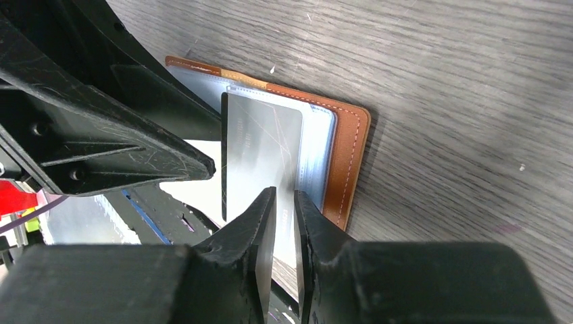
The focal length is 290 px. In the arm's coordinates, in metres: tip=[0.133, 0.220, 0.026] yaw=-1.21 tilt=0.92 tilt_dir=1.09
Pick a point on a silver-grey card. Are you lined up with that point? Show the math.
Silver-grey card: pixel (260, 148)
Spot straight below the gripper: (287, 193)
Gap right in the picture ≈ -0.016 m
Gap up in the picture ≈ 0.022 m
Picture right, in the arm's axes = (cos(yaw), sin(yaw)) = (cos(-1.21), sin(-1.21)) = (0.353, -0.936)
Picture up, in the arm's axes = (-sin(yaw), cos(yaw)) = (0.936, 0.353)
Move = gap right × picture right + gap up × picture up = -0.016 × (0.353, -0.936) + 0.022 × (0.936, 0.353) = (0.015, 0.023) m
Target = tip + move = (0.133, 0.220) + (0.015, 0.023) = (0.148, 0.243) m
Distance to move = √(0.015² + 0.023²) = 0.027 m
Lined up (within 0.02 m)? 0.027 ≥ 0.02, so no
